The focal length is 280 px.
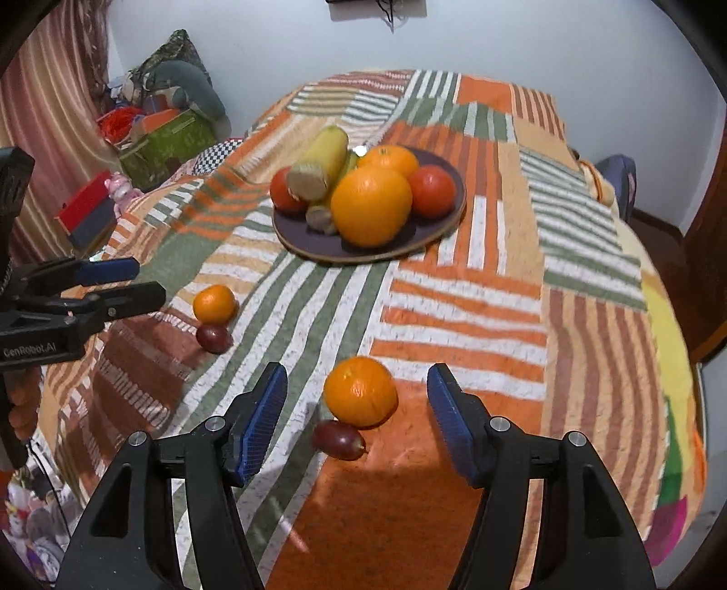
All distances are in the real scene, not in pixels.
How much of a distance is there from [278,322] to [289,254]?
0.250 ft

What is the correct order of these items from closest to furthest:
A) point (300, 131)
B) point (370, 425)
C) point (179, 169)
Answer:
point (370, 425) → point (300, 131) → point (179, 169)

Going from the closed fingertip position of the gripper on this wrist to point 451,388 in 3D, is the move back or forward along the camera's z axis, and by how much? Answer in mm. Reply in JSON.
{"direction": "back", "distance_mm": 33}

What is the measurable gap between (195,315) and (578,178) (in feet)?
1.71

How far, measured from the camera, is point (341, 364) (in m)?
0.15

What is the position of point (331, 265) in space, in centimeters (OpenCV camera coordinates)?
(-2.0, -2.9, 22.6)

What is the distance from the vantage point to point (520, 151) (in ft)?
1.05

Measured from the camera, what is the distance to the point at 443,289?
19.5 centimetres

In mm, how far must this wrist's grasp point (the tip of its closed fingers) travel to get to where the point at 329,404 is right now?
23

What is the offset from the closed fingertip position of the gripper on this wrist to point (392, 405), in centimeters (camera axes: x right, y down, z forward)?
(1.8, 1.8, 0.9)

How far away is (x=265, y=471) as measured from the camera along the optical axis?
0.12 metres

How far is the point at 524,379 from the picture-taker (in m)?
0.14

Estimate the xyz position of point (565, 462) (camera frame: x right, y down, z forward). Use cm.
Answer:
(5.8, 4.5, 5.1)

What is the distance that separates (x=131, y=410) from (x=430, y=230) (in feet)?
0.89

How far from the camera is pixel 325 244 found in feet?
0.79

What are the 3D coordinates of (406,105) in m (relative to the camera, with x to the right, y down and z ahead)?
(0.093, -0.358, 0.416)

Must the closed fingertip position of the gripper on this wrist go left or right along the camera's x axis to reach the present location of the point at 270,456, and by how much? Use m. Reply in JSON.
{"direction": "left", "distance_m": 0.047}

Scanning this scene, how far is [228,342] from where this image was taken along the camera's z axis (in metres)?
0.18

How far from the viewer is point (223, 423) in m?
0.07

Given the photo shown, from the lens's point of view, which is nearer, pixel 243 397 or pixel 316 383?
pixel 243 397

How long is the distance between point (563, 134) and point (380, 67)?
96.4cm

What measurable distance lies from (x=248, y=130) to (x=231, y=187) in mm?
373

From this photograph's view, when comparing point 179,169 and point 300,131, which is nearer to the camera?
point 300,131

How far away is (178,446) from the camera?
6.3 cm

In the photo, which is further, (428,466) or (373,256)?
(373,256)

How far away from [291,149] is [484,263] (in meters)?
0.34

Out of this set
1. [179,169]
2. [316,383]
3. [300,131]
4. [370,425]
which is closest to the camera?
[370,425]
